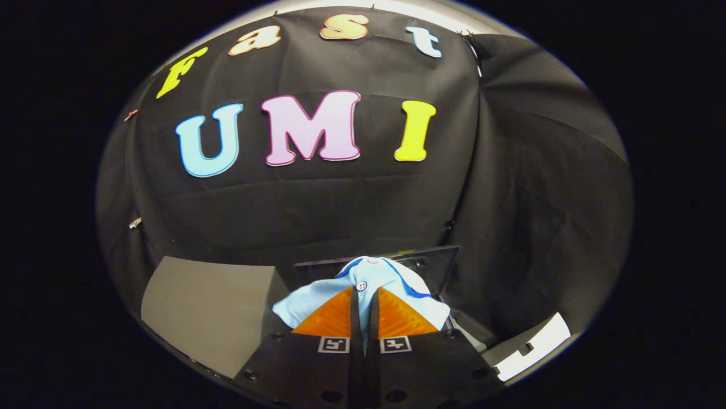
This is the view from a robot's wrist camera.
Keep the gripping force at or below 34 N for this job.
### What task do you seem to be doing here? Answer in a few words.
Handling a piece of clothing

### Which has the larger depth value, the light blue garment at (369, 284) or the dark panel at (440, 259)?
the dark panel

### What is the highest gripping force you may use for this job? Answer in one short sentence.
I may use a gripping force of up to 34 N.

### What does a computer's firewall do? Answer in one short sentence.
A firewall filters network traffic to block unwanted connections.

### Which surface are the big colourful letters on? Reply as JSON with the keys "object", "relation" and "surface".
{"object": "colourful letters", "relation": "on", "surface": "black curtain"}

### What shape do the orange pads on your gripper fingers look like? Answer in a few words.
Roughly triangular

